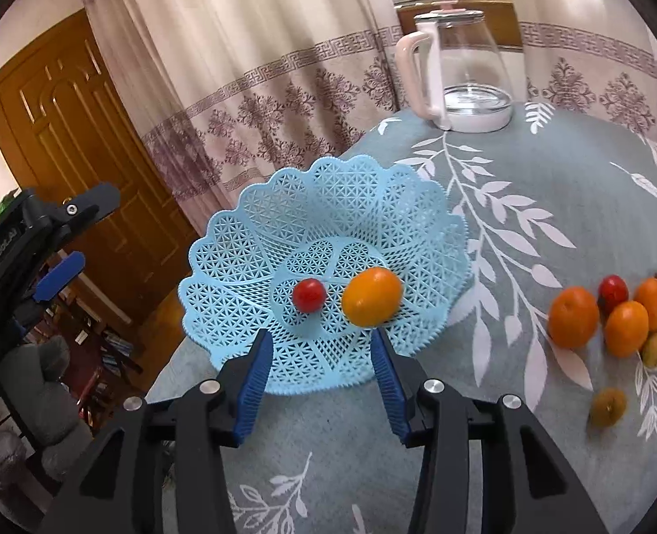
**Give me the depth of the light blue lattice basket at pixel x=245, y=257.**
24.9 cm.

**What's the spatial distance between the surface at x=478, y=437 and the red cherry tomato at pixel x=309, y=295?**
14.8 cm.

**Quick one: the orange fruit at pixel x=371, y=297 nearer the lens than the pink handle at pixel x=407, y=71? Reply YES or NO.**
YES.

**What's the depth to the red cherry tomato at pixel x=309, y=295?**
19.4 cm.

**So is the surface at x=209, y=140 further from the camera than 45 cm, would you say? Reply YES or NO.**
YES.

**camera to the surface at x=139, y=67 distance pls**
79.8 cm.

**For the surface at x=287, y=151 and the surface at x=318, y=105, whose distance to the camera is larger?**
The surface at x=287, y=151.

**Depth of the surface at x=187, y=138 from the viewer?**
112.1 cm.

